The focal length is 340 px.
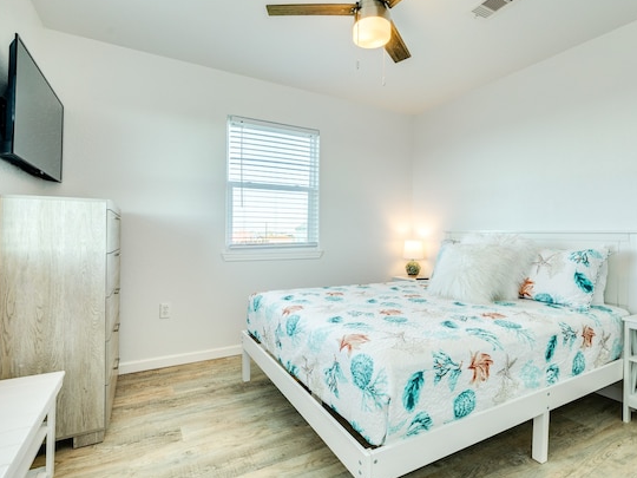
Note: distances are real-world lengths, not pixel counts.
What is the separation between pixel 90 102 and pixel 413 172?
321 cm

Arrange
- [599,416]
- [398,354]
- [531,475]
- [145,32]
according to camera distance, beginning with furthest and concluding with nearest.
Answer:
[145,32]
[599,416]
[531,475]
[398,354]

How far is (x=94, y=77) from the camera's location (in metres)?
2.59

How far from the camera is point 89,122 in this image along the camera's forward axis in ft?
8.46

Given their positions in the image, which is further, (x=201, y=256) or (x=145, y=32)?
(x=201, y=256)

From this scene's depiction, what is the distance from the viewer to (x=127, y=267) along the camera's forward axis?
8.92ft

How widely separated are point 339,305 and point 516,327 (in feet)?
3.07

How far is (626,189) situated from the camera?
2.21 meters

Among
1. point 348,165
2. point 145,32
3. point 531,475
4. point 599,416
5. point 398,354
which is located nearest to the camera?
point 398,354

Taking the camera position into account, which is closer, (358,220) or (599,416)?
(599,416)

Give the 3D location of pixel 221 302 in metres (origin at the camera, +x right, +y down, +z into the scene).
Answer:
(-0.86, 0.56, 3.05)

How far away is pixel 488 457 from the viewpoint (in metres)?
1.66

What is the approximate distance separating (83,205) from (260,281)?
1.70m

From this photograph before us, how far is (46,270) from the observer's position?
5.49ft

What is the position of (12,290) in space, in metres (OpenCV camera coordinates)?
(-1.41, 0.24, 1.61)

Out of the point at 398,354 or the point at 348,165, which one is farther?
the point at 348,165

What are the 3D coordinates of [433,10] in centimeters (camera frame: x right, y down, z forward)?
(73, -145, 210)

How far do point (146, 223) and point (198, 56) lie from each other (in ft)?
4.66

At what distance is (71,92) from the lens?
2.53 meters

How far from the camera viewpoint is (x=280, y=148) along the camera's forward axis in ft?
10.7

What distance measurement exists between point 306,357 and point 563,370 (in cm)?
130

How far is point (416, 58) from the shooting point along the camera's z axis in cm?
269

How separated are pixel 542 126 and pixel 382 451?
2776 millimetres
